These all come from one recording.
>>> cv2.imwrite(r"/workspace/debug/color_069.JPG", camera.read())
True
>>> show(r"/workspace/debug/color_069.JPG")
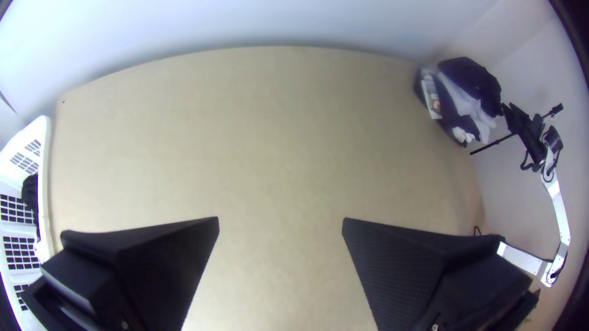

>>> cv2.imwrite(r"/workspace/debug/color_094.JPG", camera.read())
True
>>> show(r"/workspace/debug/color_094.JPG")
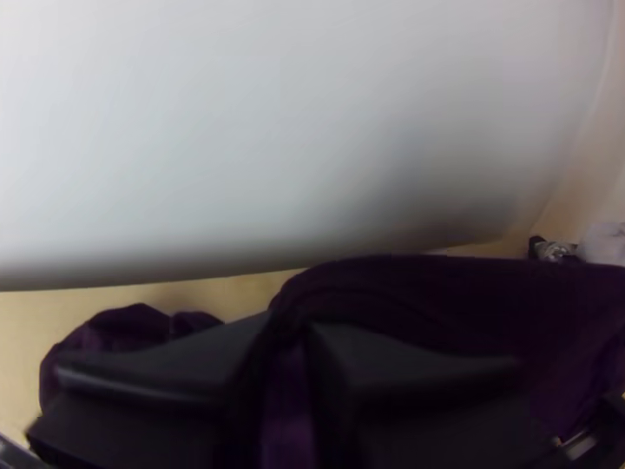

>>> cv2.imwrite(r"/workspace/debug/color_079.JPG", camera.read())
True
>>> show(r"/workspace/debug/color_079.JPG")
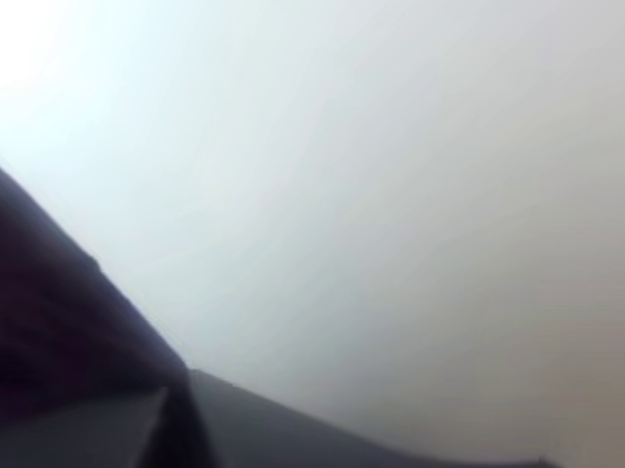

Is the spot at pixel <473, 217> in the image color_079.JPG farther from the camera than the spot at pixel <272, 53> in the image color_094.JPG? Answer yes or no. yes
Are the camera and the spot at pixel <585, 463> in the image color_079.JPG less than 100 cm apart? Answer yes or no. yes
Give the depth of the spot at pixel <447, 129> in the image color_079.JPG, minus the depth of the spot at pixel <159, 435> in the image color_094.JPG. 48.7 cm
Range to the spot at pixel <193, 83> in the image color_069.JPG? 35.0 cm
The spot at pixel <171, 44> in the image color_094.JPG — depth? 20.4 cm
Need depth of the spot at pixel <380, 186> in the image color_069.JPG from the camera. 38.9 cm
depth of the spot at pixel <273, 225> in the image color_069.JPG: 31.5 cm
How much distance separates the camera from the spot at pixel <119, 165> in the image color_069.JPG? 27.4 cm
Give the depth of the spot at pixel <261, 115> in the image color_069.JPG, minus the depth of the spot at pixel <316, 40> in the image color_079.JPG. -13.1 cm
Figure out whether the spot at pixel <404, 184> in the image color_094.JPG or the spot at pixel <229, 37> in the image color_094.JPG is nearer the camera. the spot at pixel <229, 37> in the image color_094.JPG
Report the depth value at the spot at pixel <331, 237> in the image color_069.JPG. 33.3 cm
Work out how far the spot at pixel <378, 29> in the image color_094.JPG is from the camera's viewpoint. 25.4 cm
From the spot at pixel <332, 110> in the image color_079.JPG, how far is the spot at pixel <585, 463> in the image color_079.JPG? 61.7 cm
